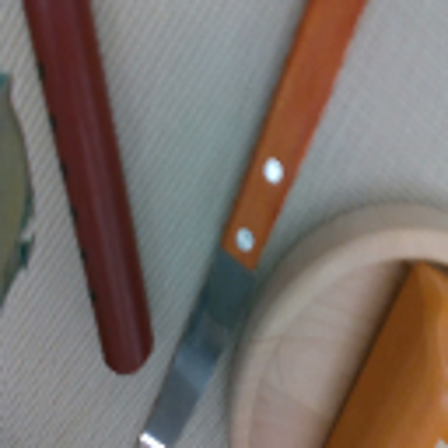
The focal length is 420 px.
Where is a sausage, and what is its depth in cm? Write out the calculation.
Position in the image: (92, 176)
Edges: (68, 189), (119, 179)
Size in the image = √((119 − 68)² + (189 − 179)²) = 52 px
Physical size ≈ 1.6 cm
Depth = focal length × physical size ÷ size in the image = 420 × 1.6 ÷ 52 = 12.9 cm
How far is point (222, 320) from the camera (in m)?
0.163
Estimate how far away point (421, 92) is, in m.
0.148
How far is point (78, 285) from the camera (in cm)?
15.9
